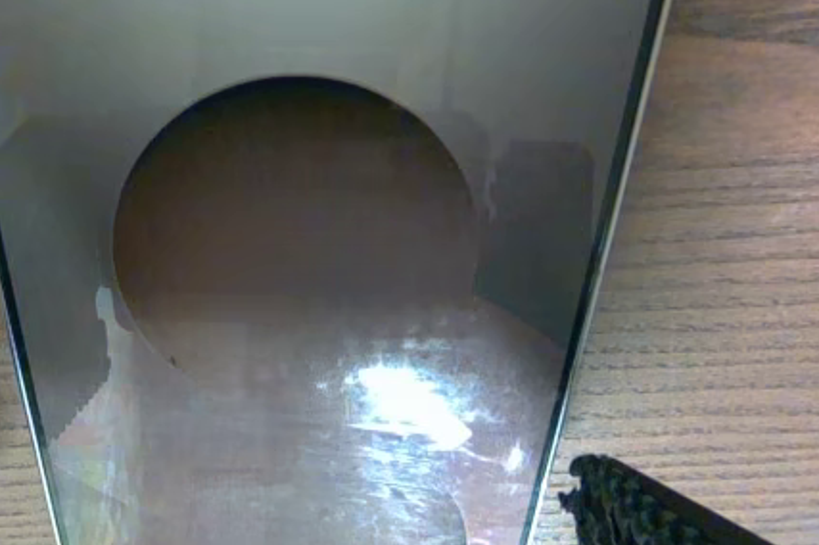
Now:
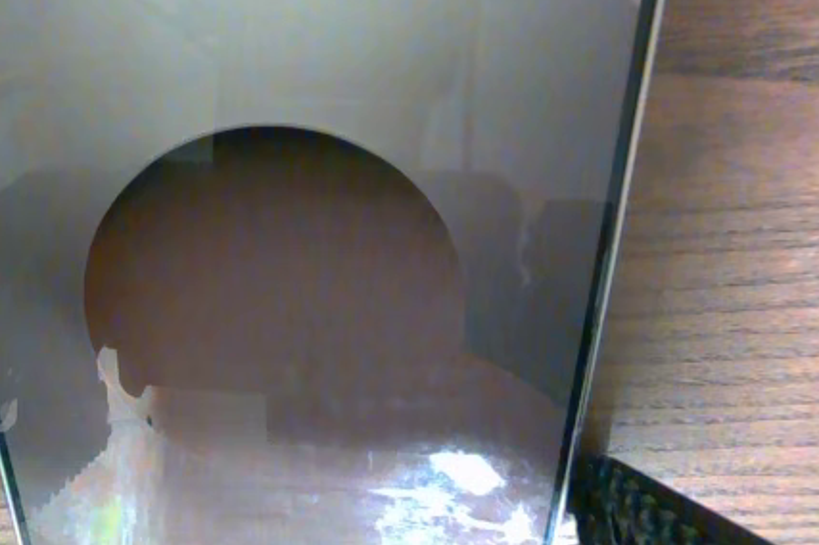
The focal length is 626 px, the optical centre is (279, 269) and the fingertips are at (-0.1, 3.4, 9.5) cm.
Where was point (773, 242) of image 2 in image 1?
[761, 198]
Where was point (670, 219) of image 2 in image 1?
[667, 174]
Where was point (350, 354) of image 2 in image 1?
[366, 297]
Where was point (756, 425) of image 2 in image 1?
[733, 368]
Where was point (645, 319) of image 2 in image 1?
[637, 269]
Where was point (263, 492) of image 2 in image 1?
[278, 428]
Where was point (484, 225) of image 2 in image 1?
[499, 176]
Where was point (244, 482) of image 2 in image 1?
[260, 419]
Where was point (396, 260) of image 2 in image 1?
[415, 208]
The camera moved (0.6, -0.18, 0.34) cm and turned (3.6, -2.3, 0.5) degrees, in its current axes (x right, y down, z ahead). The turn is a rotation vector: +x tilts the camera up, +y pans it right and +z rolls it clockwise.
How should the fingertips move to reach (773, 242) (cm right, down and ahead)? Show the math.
Match in image 1: (761, 198)
Lens distortion: small
Corrected for the turn = (761, 198) rotated by (-3.6, 2.3, -0.5) degrees = (799, 232)
Parallax in x = 799 - 773 = 26 px
Pixels from centre = 799 - 279 = 520 px
Depth = (focal length * move right - pixels from centre * move ahead) / parallax = (626 * 0.6 - 520 * 0.34) / 26 = (375.6 - 176.8) / 26 = 198.8 / 26 = 7.6 cm
Right of the camera = (x - centre x) * depth / focal length = (773 - 279) * 7.6 / 626 = 6.0 cm
Down from the camera = (y - centre y) * depth / focal length = (242 - 269) * 7.6 / 626 = -0.3 cm
From the fingertips = (right, down, depth) - fingertips = (6.0, -0.3, 7.6) - (-0.1, 3.4, 9.5) = (6.1, -3.7, -1.9) cm
If I closed now, would that point be between the fingertips? no
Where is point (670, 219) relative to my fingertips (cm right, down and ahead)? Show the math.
Match in image 1: (667, 174)
Lens distortion: small
Corrected for the turn = (667, 174) rotated by (-3.6, 2.3, -0.5) degrees = (699, 208)
Parallax in x = 699 - 670 = 29 px
Pixels from centre = 699 - 279 = 420 px
Depth = (focal length * move right - pixels from centre * move ahead) / parallax = (626 * 0.6 - 420 * 0.34) / 29 = (375.6 - 142.8) / 29 = 232.8 / 29 = 8.0 cm
Right of the camera = (x - centre x) * depth / focal length = (670 - 279) * 8.0 / 626 = 5.0 cm
Down from the camera = (y - centre y) * depth / focal length = (219 - 269) * 8.0 / 626 = -0.6 cm
From the fingertips = (right, down, depth) - fingertips = (5.0, -0.6, 8.0) - (-0.1, 3.4, 9.5) = (5.1, -4.0, -1.5) cm
If I closed now, would that point be between the fingertips? no
